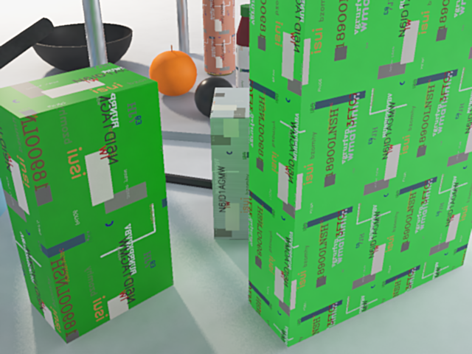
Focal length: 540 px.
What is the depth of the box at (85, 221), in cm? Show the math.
Actual size ≈ 19.2 cm
Opposite edges: (74, 70), (94, 327)
Size in the image = sqrt((94 - 74)^2 + (327 - 70)^2) = 258 px
Depth = focal length * actual size / size in the image = 540 * 19.2 / 258 = 40.2 cm
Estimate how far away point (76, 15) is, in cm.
140.3
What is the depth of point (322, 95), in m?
0.31
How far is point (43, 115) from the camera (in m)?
0.33
